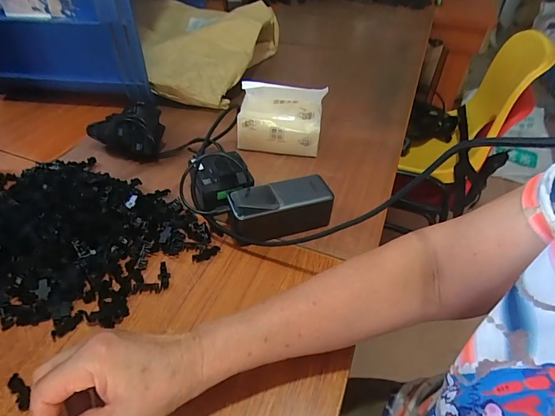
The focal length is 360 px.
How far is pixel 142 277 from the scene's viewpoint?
1.361ft

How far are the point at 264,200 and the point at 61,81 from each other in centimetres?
50.5

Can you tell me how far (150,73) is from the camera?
67.4 cm

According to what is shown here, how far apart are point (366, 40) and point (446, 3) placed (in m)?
0.693

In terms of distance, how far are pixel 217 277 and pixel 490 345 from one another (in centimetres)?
27.9

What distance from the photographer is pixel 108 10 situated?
0.581 m

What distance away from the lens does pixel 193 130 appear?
69.7 centimetres

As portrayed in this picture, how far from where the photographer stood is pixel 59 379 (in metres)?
0.251

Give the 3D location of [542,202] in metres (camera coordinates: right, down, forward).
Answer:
(0.170, -0.004, 0.234)

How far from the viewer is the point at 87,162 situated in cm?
55.8

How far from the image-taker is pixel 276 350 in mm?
299

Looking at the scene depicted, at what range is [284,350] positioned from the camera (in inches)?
11.85

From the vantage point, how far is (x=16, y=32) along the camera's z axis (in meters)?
0.621

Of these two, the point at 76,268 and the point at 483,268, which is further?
the point at 76,268

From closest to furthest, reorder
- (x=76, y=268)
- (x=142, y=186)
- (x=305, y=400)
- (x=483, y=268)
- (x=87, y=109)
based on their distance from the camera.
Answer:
(x=483, y=268), (x=305, y=400), (x=76, y=268), (x=142, y=186), (x=87, y=109)

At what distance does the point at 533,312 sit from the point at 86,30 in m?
0.711

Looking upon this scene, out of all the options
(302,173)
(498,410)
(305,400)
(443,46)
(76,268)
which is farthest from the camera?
(443,46)

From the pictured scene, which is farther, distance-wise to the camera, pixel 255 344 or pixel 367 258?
pixel 367 258

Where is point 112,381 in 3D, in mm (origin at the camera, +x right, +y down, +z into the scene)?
(-117, 123, 257)

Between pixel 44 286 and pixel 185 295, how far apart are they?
149 millimetres

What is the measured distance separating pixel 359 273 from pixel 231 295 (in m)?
0.154

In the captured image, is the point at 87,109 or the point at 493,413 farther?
the point at 87,109

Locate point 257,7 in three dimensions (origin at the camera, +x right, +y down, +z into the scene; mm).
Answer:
(-48, -472, 857)
